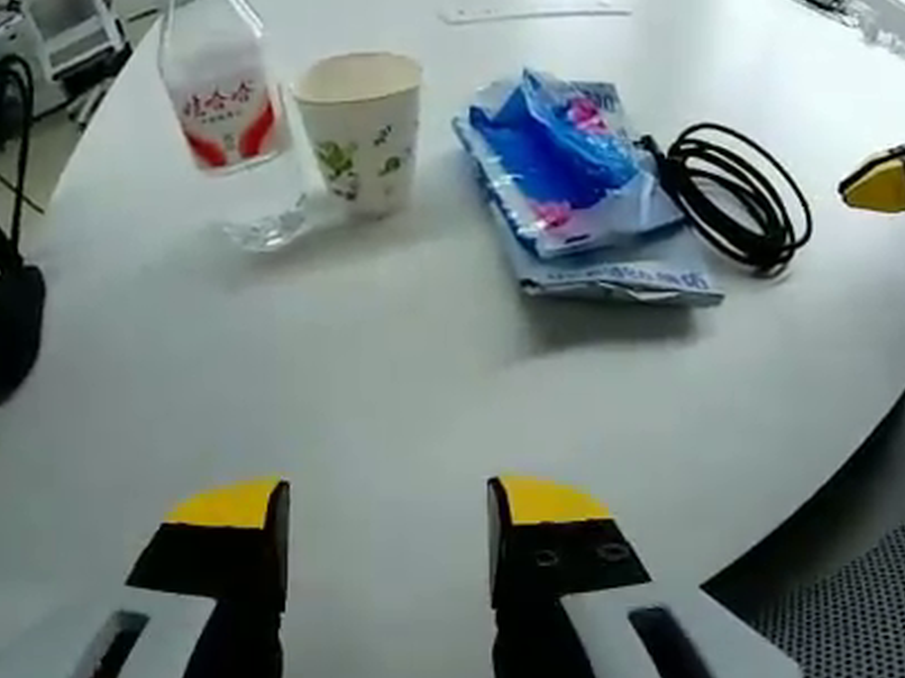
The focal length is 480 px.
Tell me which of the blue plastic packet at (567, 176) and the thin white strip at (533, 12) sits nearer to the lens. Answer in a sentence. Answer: The blue plastic packet is closer to the camera.
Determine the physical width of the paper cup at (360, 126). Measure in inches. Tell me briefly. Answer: 2.3 inches or so.
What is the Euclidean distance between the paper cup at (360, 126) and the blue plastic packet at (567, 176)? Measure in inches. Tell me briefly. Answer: Straight line: 4.6 inches.
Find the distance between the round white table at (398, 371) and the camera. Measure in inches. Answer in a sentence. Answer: It's 8.2 inches away.
